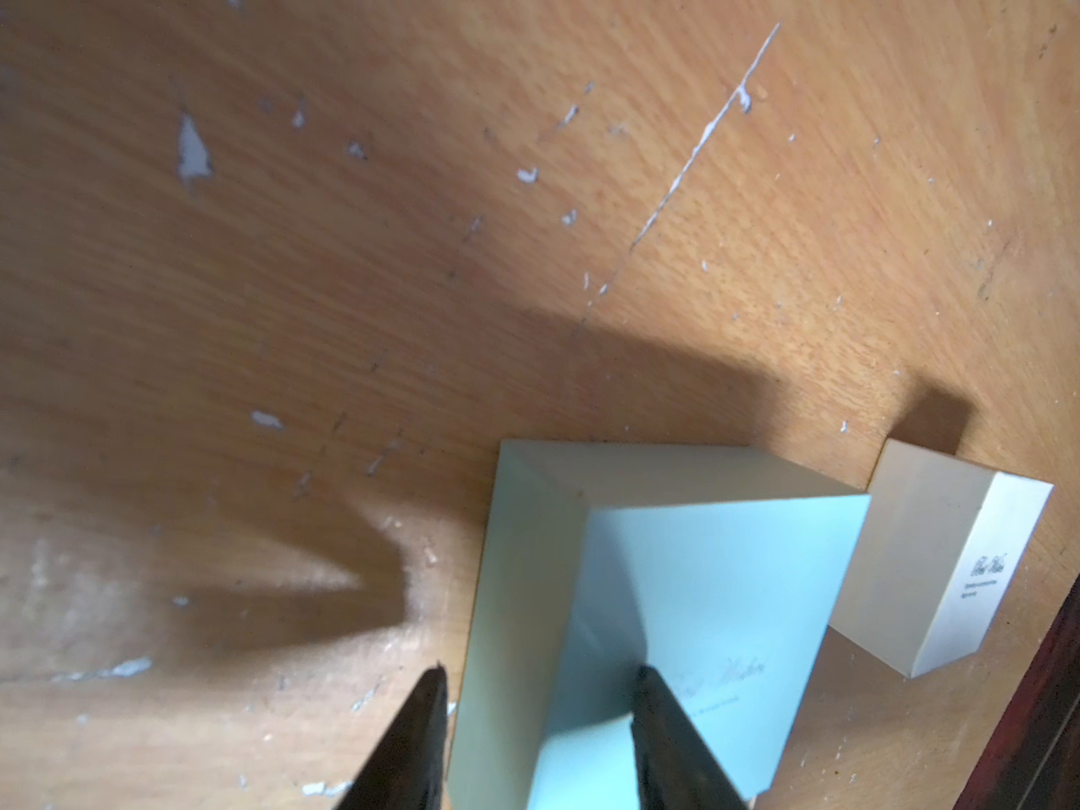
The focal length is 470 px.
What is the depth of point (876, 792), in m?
0.338
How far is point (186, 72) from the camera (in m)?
0.066
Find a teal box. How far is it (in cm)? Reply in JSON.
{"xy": [668, 556], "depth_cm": 8.9}
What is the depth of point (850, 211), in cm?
14.4
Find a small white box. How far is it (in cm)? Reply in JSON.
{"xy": [953, 516], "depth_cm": 17.6}
